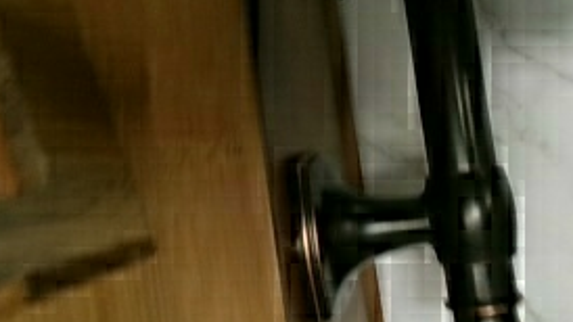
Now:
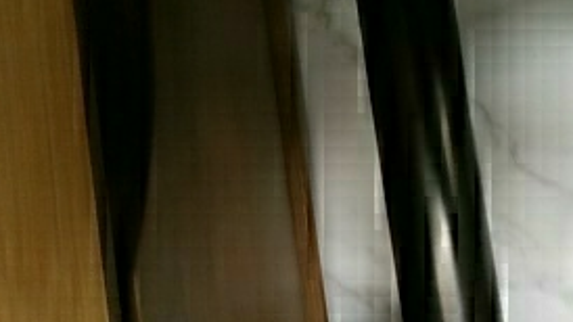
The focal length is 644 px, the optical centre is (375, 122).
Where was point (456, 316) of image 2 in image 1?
[459, 117]
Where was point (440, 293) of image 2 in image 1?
[448, 102]
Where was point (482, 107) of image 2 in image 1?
[480, 0]
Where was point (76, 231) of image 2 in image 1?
[227, 33]
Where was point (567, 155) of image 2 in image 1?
[544, 37]
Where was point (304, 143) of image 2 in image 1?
[338, 32]
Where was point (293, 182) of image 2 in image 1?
[332, 59]
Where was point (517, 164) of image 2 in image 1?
[505, 44]
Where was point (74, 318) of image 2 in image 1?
[228, 86]
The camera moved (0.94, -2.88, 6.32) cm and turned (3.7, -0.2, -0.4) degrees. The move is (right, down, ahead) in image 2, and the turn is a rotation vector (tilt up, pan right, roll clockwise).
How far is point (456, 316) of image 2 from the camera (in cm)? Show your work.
In image 1: (459, 117)
Lens distortion: small
Corrected for the turn = (459, 117) rotated by (-3.7, 0.2, 0.4) degrees = (461, 159)
Shift in y = 159 - 316 = -157 px
Pixels from centre = 159 - 122 = 37 px
Depth = (focal length * move down - pixels from centre * move ahead) / shift = (644 * (-2.88) - 37 * 6.32) / (-157) = (-1854.72 - 233.84) / (-157) = -2088.56 / (-157) = 13.3 cm
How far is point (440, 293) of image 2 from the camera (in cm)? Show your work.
In image 1: (448, 102)
Lens distortion: small
Corrected for the turn = (448, 102) rotated by (-3.7, 0.2, 0.4) degrees = (450, 144)
Shift in y = 144 - 293 = -149 px
Pixels from centre = 144 - 122 = 22 px
Depth = (focal length * move down - pixels from centre * move ahead) / shift = (644 * (-2.88) - 22 * 6.32) / (-149) = (-1854.72 - 139.04) / (-149) = -1993.76 / (-149) = 13.4 cm
